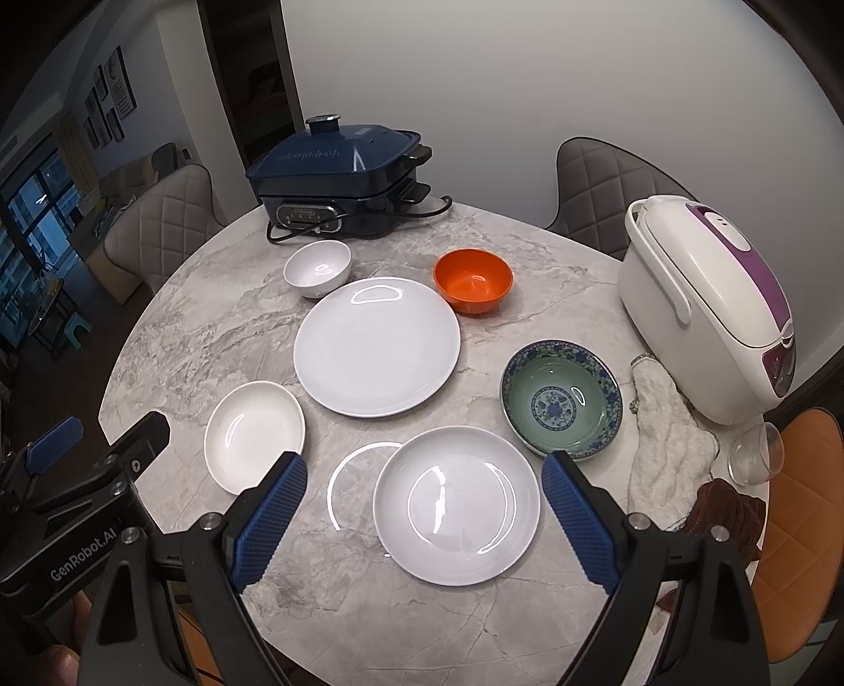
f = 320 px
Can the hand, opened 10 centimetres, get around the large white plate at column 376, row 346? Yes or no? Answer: no
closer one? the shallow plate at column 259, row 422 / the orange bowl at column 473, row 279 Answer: the shallow plate
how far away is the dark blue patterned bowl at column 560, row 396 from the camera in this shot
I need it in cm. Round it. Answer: 38 centimetres
